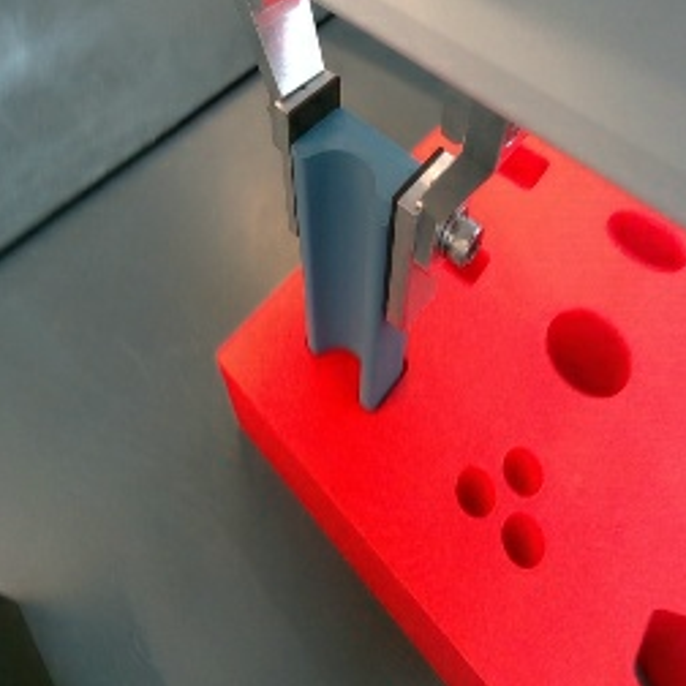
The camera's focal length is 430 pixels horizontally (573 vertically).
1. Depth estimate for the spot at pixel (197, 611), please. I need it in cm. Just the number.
18.6
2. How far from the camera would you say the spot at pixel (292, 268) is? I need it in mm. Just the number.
273
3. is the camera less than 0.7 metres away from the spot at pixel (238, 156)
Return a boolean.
True
